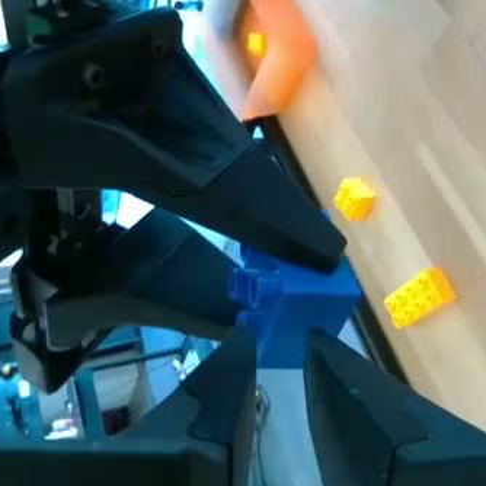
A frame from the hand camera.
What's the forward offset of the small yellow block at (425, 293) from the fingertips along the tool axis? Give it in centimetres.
Approximately 28.9 centimetres.

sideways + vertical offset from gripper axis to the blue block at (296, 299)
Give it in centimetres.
Slide 0.4 centimetres right and 0.9 centimetres up.

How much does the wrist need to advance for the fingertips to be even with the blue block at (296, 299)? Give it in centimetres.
0.9 centimetres ahead.

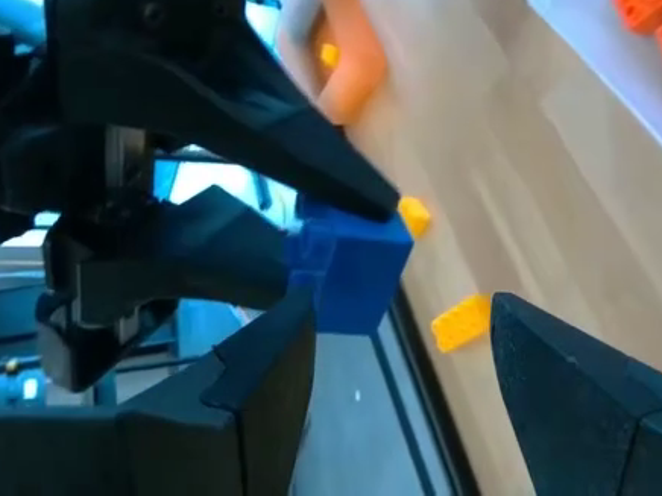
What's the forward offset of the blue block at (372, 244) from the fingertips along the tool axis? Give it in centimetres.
Approximately 1.6 centimetres.

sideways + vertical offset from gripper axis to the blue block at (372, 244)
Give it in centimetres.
Slide 0.7 centimetres left and 1.0 centimetres up.

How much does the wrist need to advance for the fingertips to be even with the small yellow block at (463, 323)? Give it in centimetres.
29.9 centimetres ahead.

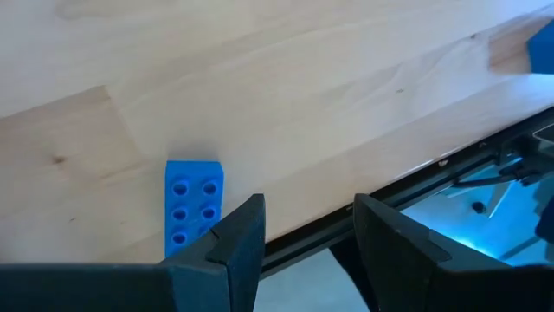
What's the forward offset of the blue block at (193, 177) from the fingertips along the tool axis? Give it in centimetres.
Approximately 5.0 centimetres.

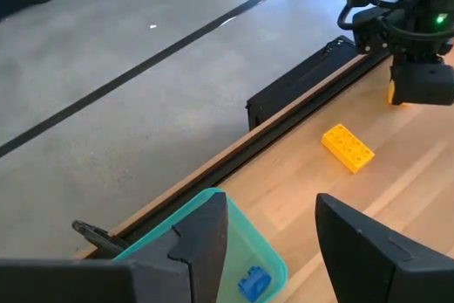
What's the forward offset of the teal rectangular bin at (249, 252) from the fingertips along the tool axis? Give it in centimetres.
Approximately 18.1 centimetres.

